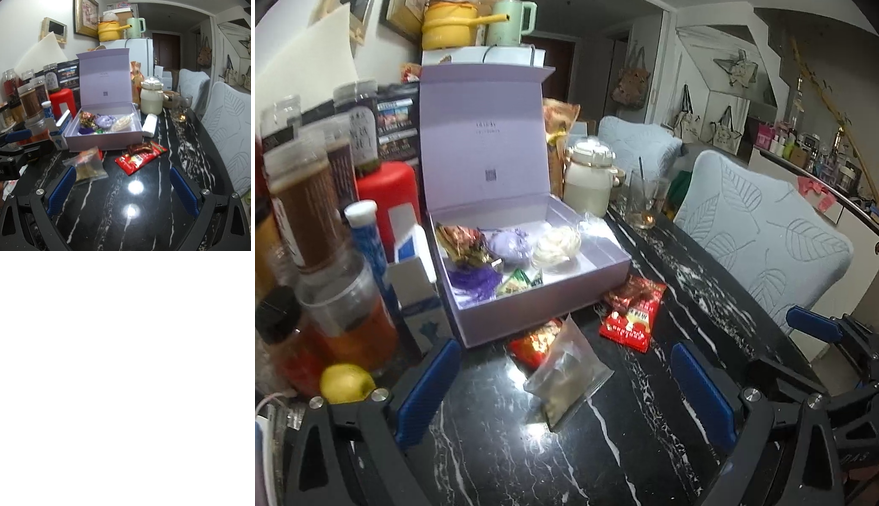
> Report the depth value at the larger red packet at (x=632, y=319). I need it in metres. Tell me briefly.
0.306 m or so.
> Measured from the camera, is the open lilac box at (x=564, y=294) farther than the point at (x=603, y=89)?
nope
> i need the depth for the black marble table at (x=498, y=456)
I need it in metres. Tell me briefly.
About 0.161 m from the camera.
